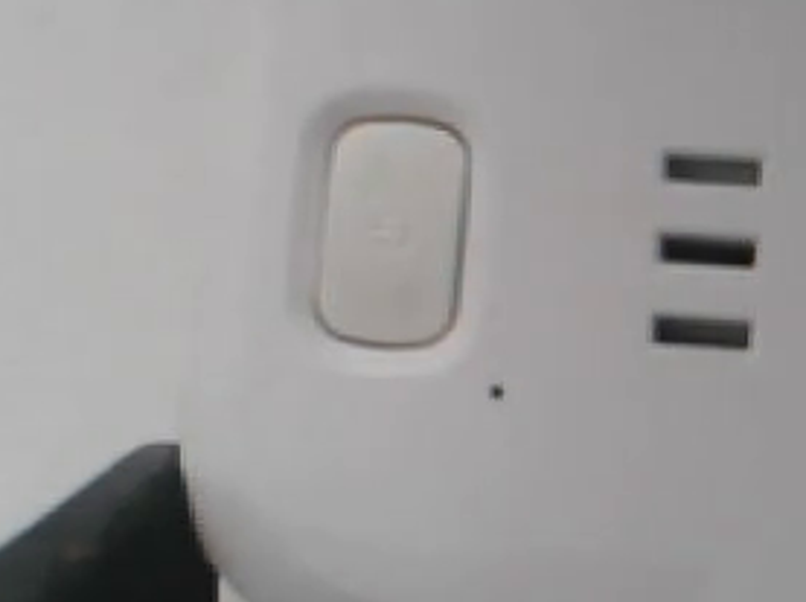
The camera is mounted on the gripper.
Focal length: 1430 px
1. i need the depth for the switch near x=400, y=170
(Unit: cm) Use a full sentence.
The range from the camera to the switch near x=400, y=170 is 11.3 centimeters.
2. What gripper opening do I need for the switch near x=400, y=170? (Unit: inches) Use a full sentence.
The switch near x=400, y=170 has a width of 0.4 inches.
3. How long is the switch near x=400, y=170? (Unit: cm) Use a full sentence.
Physically, the switch near x=400, y=170 is about 1.8 centimeters in length.
